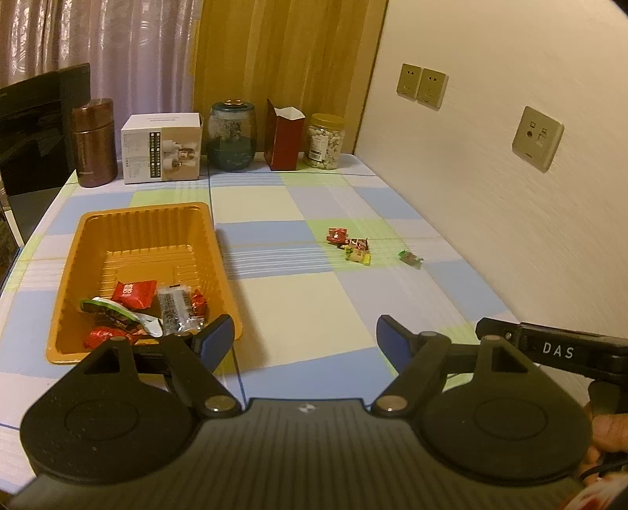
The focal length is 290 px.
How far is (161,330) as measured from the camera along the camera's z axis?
303mm

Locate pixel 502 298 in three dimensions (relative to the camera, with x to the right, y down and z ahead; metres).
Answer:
(0.375, 0.097, 0.462)

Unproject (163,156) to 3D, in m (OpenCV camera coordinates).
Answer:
(-0.318, -0.204, 0.577)

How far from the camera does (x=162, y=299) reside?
0.34 meters

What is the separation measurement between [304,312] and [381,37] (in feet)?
2.66

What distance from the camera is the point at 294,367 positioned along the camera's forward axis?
31.9cm

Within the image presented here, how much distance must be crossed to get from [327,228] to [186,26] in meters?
1.35

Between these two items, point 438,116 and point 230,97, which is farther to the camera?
point 230,97

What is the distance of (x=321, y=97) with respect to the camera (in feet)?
2.54

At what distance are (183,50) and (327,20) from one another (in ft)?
3.10

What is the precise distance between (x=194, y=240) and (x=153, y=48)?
1.32m

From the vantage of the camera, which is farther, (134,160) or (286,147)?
(286,147)

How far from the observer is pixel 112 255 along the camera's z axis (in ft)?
1.32

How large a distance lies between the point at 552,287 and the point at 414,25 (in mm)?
689

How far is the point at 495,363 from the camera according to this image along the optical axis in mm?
76

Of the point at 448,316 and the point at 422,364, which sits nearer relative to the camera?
the point at 422,364

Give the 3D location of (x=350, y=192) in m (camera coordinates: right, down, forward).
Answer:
(0.110, -0.135, 0.703)

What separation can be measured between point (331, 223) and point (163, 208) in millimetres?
315

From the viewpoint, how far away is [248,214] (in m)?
0.56

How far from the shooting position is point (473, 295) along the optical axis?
464 millimetres

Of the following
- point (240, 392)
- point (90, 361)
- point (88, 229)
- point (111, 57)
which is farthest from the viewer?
point (111, 57)

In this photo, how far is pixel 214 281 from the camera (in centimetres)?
34.0

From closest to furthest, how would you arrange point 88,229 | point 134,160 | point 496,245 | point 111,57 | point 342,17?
point 88,229 → point 496,245 → point 134,160 → point 342,17 → point 111,57
